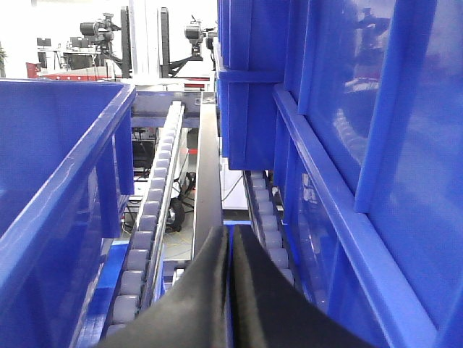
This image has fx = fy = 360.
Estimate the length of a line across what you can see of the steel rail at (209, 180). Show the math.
Actual span ≈ 3.9 cm
Endpoints: (196, 180), (219, 181)
Apparent span = √((219 - 196)² + (181 - 180)²) = 23 px
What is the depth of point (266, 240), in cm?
49.0
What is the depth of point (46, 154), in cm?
53.2
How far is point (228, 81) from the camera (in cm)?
54.7
